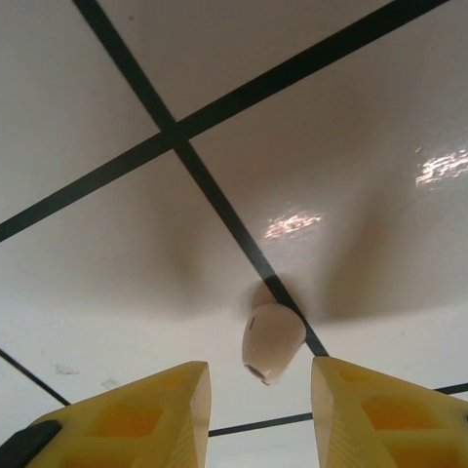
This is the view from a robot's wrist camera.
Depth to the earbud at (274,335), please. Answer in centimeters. 9.4cm
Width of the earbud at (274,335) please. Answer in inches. 0.5in
